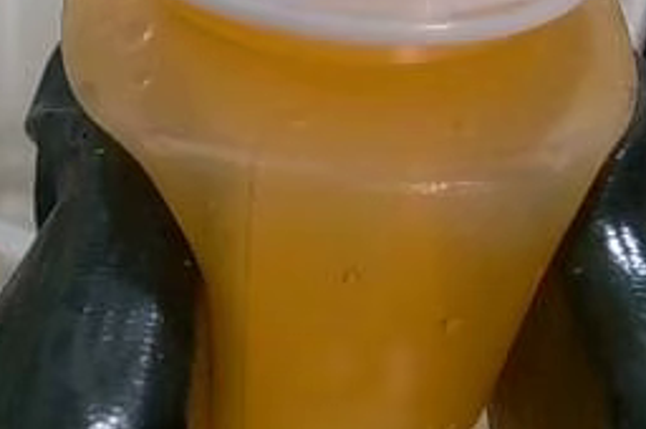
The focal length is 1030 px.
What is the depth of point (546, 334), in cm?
6.9
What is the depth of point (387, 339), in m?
0.072
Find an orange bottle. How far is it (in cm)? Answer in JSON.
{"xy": [346, 29], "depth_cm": 6.0}
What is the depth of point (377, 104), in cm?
6.4
